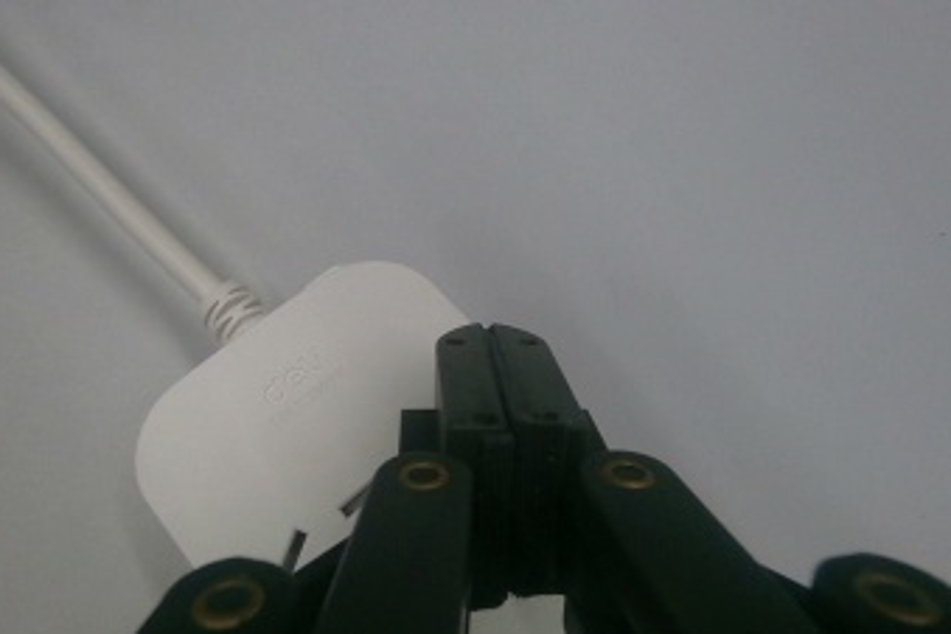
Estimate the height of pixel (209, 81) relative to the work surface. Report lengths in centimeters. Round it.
0
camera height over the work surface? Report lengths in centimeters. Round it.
14
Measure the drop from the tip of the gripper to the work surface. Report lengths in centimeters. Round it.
4
